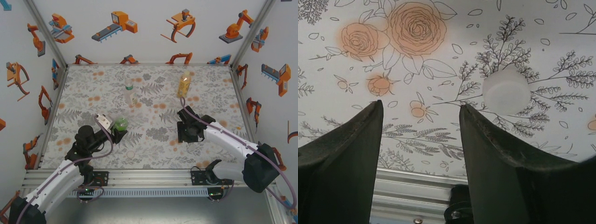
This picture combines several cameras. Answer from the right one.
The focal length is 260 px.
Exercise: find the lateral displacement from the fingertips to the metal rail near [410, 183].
Left 1.2cm
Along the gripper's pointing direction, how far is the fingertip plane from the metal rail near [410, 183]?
0.6cm
